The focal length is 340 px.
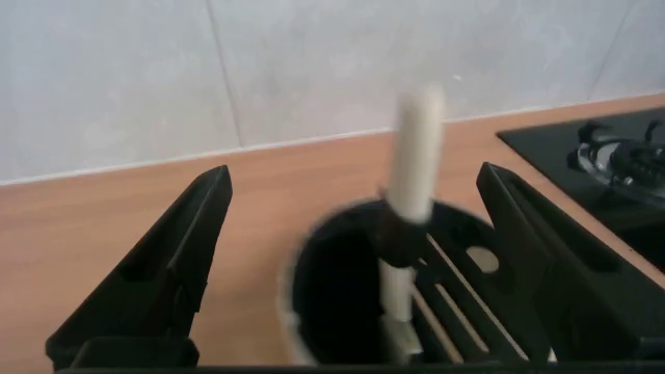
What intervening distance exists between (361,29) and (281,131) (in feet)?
0.805

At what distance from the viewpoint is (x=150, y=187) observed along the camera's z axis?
0.561 meters

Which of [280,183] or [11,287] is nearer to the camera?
[11,287]

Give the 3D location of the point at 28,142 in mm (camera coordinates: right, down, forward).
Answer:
(-552, -89, 605)

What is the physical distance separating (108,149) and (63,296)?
341mm

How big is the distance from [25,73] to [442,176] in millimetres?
708

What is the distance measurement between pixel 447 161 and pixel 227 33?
0.447 m

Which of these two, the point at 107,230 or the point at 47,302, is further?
the point at 107,230

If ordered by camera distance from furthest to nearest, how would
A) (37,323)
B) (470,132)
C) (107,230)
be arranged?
1. (470,132)
2. (107,230)
3. (37,323)

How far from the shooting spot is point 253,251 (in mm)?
451

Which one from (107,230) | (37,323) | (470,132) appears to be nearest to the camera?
(37,323)

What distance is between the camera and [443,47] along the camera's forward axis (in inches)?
25.47

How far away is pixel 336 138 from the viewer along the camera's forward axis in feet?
2.271

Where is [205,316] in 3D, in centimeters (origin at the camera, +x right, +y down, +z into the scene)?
(-14.0, 13.8, 37.2)

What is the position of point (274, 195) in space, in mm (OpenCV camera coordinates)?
(-92, 7, 545)

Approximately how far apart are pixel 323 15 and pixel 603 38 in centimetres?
61.8

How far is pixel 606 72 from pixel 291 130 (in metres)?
0.746

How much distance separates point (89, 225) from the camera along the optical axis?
1.603 feet

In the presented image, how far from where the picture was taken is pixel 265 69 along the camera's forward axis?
1.994ft

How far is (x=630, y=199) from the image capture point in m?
0.534

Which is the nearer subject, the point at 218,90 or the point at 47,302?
the point at 47,302

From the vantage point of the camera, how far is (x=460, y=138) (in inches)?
27.61

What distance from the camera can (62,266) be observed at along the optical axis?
431 mm
